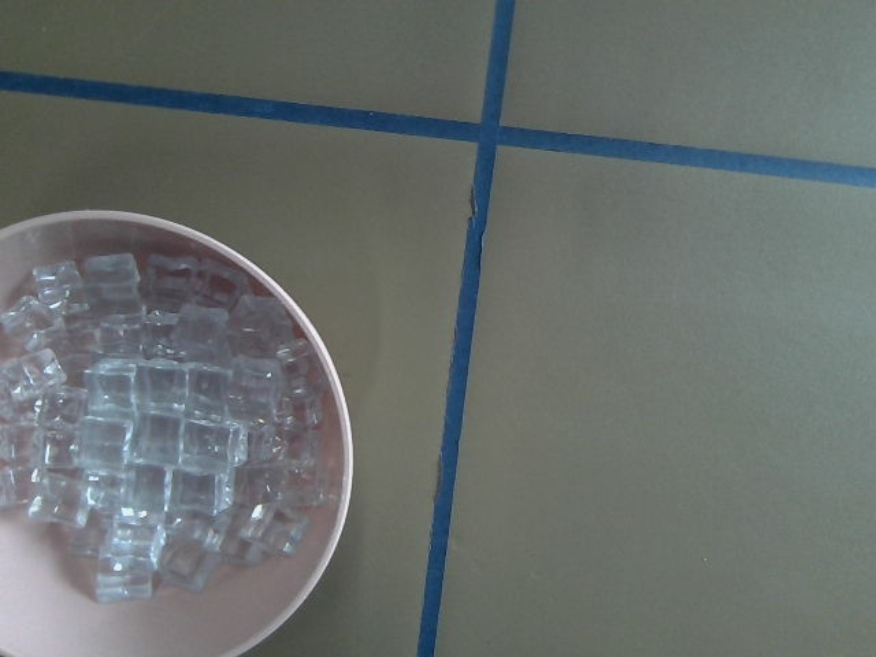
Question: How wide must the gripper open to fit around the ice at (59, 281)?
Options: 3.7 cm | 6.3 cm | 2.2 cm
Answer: 2.2 cm

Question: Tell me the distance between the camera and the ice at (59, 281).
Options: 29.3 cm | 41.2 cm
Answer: 29.3 cm

